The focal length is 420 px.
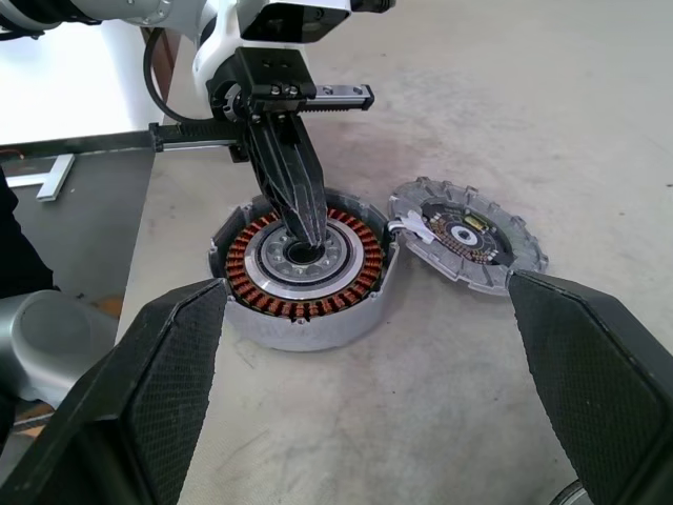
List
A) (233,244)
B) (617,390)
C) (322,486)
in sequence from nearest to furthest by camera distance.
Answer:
1. (617,390)
2. (322,486)
3. (233,244)

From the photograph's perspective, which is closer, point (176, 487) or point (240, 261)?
point (176, 487)

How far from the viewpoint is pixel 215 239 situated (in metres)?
0.21

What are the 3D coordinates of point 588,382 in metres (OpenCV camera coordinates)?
(0.044, 0.022, 0.071)

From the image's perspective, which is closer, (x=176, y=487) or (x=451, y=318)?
(x=176, y=487)

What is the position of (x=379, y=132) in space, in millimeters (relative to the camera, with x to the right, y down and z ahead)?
(37, -96, 330)

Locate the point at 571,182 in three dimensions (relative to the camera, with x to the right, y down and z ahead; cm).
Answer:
(16.0, -4.8, 27.8)

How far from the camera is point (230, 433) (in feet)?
0.57

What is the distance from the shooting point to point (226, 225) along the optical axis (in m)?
0.21

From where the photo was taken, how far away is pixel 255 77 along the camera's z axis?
0.641 feet

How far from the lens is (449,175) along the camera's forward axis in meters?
0.29

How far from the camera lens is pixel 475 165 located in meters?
0.29

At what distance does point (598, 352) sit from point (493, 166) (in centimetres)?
24.8

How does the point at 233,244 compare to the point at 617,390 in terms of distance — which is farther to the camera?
the point at 233,244

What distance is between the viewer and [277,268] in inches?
7.88

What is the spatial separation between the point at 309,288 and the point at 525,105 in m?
0.28

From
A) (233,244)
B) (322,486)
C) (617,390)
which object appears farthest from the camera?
(233,244)

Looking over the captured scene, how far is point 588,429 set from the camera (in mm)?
71

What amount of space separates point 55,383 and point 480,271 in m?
0.33

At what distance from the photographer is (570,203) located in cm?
26.5

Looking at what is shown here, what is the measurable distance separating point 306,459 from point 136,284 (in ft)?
0.42

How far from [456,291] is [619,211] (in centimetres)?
12.8

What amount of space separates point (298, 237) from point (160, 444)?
14.4cm
